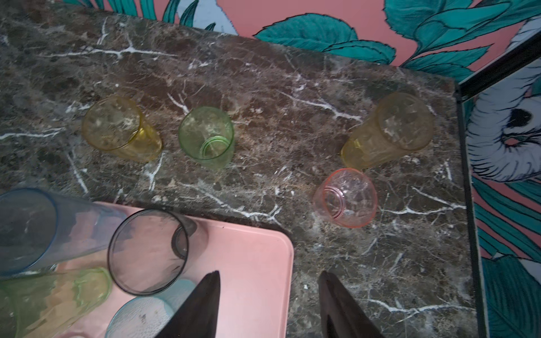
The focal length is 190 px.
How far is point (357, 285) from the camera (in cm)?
34.3
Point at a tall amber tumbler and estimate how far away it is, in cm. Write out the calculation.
Position in the image: (370, 140)
Edges: (376, 108), (395, 158)
Apparent size = √((395 − 376)² + (158 − 108)²) = 53 px
Physical size ≈ 7.4 cm
Distance = focal length × physical size / apparent size = 190 × 7.4 / 53 = 26.5 cm
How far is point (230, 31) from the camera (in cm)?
45.2
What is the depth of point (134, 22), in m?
0.431
